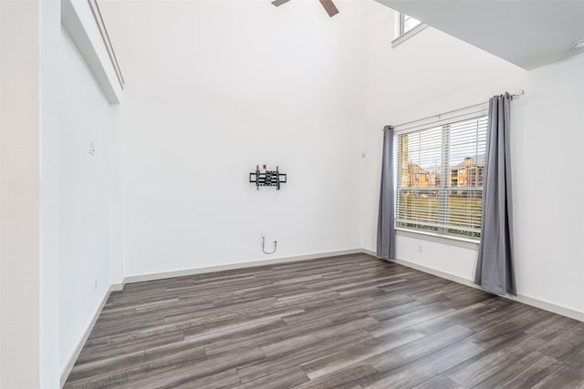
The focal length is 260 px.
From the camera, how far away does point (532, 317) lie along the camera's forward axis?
8.66ft

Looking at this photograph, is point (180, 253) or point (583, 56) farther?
point (180, 253)

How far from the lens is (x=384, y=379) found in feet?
5.65

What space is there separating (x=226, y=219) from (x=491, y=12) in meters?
3.79

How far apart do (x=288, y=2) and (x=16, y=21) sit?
402cm

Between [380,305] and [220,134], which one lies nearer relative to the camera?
[380,305]

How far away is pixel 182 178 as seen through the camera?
151 inches

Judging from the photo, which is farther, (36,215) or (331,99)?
(331,99)

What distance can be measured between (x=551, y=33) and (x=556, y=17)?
26 centimetres

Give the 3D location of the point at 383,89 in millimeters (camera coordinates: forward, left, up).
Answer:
(4863, -1707, 1953)

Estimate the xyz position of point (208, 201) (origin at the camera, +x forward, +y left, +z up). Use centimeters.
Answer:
(400, 128, -11)

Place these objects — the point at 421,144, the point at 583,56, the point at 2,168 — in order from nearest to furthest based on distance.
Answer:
the point at 2,168, the point at 583,56, the point at 421,144

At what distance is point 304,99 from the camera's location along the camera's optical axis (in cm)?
468

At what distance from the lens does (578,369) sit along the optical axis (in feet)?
6.12

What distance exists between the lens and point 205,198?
3.98 metres

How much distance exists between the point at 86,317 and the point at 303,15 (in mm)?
4937

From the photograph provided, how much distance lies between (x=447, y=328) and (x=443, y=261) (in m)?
1.69

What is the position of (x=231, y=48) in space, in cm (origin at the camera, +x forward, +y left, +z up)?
(394, 91, 220)

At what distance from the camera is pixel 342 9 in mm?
4672

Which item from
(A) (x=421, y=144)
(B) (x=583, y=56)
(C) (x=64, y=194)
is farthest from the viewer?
(A) (x=421, y=144)

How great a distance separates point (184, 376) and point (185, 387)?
4.2 inches

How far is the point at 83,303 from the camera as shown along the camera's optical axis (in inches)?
84.3

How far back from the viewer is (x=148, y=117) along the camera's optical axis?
143 inches
